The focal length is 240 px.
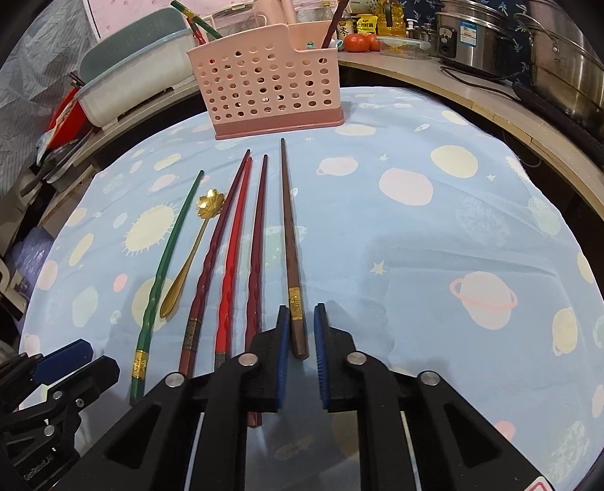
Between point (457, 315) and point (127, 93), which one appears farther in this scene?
point (127, 93)

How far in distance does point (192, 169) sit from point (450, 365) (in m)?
0.309

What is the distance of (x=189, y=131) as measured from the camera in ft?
1.204

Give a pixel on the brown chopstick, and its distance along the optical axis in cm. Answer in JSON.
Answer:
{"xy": [289, 234], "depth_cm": 16.4}

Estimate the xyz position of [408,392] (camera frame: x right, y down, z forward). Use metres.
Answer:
(0.035, 0.048, 0.063)

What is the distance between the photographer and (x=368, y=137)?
0.242 m

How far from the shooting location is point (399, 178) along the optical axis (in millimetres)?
190

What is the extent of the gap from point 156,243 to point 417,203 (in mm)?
223

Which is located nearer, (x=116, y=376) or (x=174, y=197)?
(x=116, y=376)

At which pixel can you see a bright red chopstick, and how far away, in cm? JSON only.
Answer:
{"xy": [234, 265], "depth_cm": 15.4}

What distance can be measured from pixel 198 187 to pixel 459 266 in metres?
0.245

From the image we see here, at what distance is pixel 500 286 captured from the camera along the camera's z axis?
11.5 centimetres

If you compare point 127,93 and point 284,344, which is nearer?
point 284,344

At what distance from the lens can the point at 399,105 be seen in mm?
308

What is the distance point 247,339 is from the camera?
119 millimetres

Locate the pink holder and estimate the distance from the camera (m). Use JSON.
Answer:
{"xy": [270, 84], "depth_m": 0.240}

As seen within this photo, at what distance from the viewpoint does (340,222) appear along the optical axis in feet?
0.549

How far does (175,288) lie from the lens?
0.494ft

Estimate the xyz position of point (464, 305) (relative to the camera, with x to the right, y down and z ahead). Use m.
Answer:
(0.096, 0.034, 0.114)

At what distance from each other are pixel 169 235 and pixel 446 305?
0.219 metres
